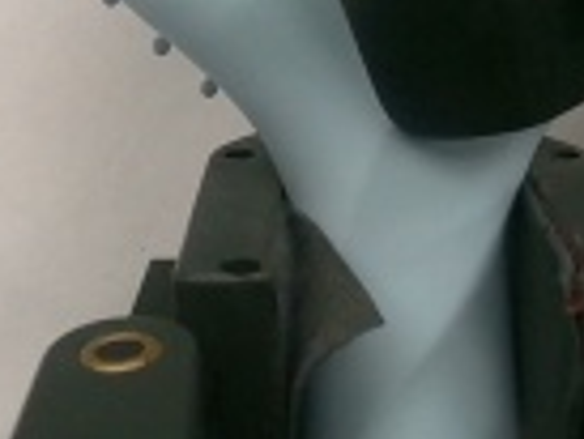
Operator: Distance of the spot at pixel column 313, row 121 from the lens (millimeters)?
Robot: The spot at pixel column 313, row 121 sits about 79 millimeters away.
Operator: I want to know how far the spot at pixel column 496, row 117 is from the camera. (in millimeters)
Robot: 67 millimeters from the camera.
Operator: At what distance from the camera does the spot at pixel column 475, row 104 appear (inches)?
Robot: I'd estimate 2.6 inches.
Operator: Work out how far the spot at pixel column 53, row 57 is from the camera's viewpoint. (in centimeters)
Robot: That's 19.4 centimeters.
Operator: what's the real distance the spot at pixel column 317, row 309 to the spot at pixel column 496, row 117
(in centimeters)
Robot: Roughly 2.3 centimeters in a straight line.
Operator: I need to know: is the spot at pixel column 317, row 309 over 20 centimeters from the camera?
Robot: no
